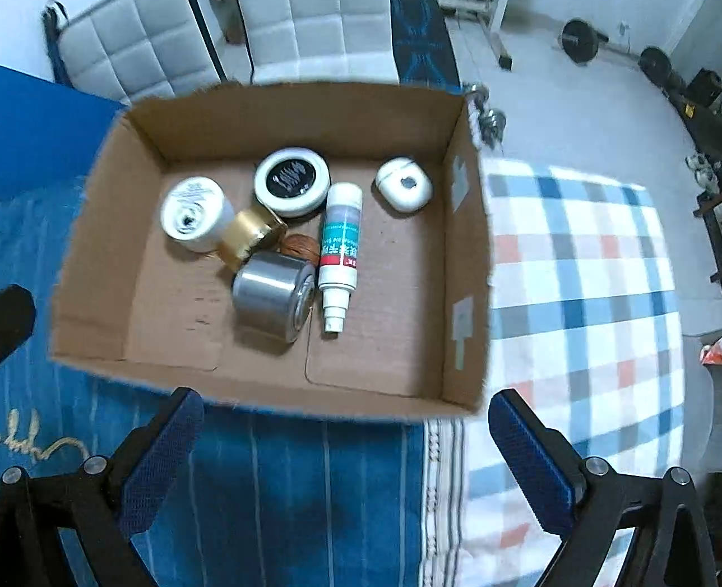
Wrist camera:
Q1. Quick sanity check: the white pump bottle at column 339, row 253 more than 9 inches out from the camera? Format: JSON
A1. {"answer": true}

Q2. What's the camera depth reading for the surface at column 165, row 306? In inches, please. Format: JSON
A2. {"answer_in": 12.4}

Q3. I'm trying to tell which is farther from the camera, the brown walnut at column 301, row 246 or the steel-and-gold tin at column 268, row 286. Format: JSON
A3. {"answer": "brown walnut"}

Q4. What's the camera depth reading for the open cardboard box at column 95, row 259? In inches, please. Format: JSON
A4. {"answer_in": 10.1}

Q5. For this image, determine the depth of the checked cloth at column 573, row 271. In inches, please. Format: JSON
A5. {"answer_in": 12.8}

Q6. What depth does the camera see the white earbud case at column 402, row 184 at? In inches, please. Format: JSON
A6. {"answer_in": 12.6}

